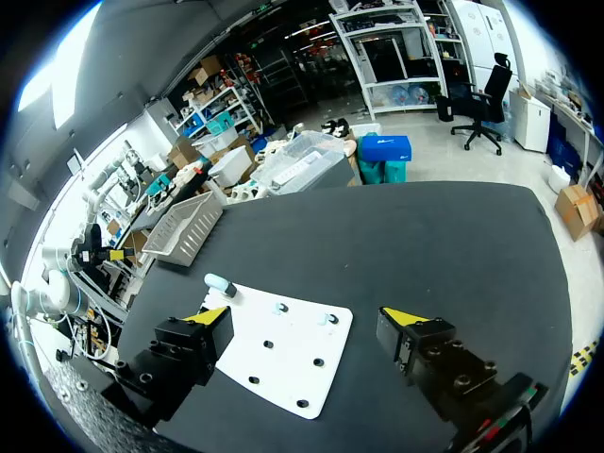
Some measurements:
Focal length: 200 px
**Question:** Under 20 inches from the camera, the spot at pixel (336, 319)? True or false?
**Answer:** true

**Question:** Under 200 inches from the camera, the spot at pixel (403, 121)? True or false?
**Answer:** true

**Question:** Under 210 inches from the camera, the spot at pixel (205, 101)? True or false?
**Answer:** true

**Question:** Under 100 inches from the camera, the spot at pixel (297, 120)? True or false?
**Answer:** false

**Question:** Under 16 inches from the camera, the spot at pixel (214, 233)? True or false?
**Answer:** false

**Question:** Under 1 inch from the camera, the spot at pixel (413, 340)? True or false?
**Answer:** false

